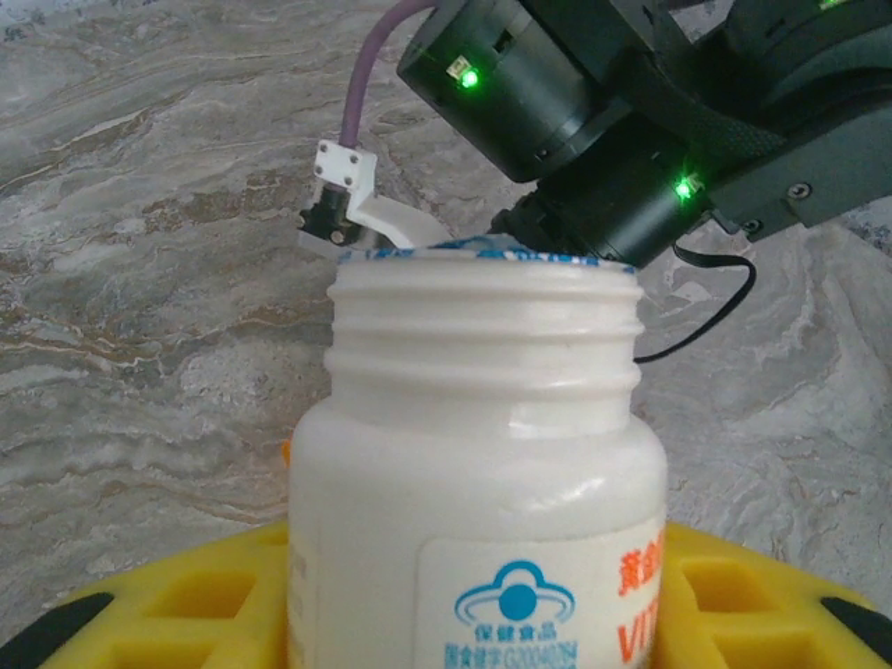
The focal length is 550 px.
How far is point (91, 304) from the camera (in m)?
0.301
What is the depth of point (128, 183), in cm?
35.1
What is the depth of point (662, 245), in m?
0.213
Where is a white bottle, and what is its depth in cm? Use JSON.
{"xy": [478, 508], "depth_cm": 4.9}
